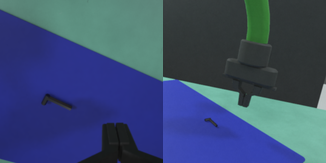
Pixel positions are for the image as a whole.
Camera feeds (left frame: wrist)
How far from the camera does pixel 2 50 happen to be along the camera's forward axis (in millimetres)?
168

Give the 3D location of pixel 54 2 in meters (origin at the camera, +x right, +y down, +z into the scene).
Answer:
(-0.026, -0.076, 0.142)

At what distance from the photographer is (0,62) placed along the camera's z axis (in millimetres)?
175

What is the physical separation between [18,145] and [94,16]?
0.224 meters

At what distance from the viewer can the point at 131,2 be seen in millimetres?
134

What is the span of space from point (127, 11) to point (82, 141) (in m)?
0.191

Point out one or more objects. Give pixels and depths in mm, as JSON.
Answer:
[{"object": "hex key", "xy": [55, 101], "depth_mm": 187}]

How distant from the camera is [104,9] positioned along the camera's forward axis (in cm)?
14.0

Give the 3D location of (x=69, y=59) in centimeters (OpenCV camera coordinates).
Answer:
(-1.3, -2.5, 16.5)

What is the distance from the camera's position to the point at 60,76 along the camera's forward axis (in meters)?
0.176

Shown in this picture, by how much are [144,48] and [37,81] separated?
130 millimetres

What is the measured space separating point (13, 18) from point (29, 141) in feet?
0.582

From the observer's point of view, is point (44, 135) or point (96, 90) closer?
point (96, 90)

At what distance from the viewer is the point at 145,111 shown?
18.9cm

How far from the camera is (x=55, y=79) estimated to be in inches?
7.03

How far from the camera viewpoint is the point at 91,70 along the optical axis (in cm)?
16.9
